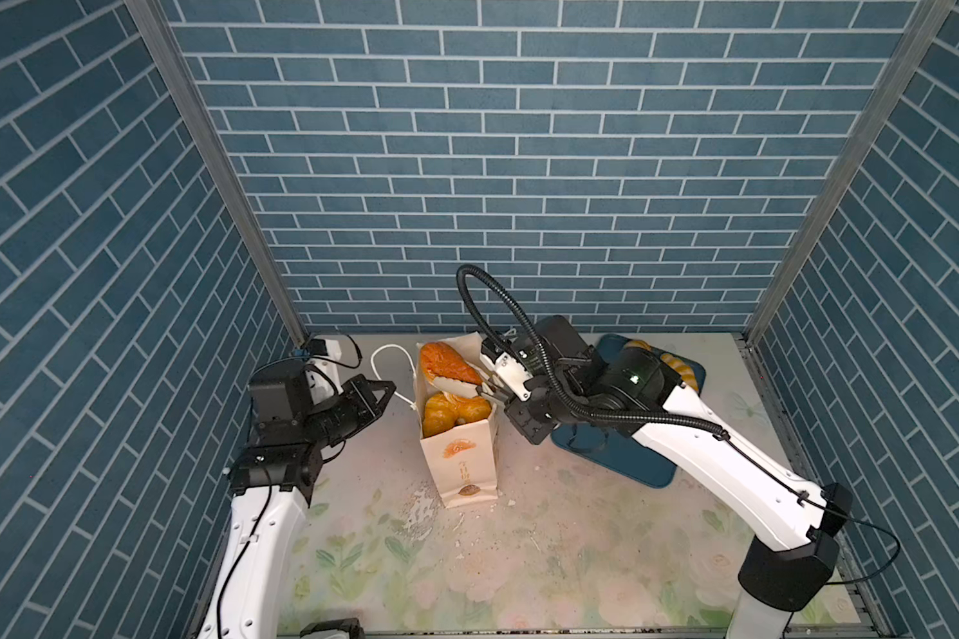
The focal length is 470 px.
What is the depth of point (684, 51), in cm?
78.5
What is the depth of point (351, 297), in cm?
120.2
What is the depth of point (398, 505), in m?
0.942
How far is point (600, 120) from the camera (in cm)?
87.2
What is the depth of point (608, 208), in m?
1.012
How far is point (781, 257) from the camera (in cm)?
110.8
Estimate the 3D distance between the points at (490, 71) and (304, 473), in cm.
71.9
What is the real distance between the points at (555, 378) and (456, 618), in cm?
53.7
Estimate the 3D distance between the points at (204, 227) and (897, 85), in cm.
126.0
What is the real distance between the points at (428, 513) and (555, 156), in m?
0.740
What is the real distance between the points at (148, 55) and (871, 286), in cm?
130.6
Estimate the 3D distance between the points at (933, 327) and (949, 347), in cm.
4.4
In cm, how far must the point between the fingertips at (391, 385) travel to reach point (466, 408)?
18.1
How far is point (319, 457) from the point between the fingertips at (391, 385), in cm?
20.2
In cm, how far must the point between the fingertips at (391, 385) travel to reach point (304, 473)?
24.6
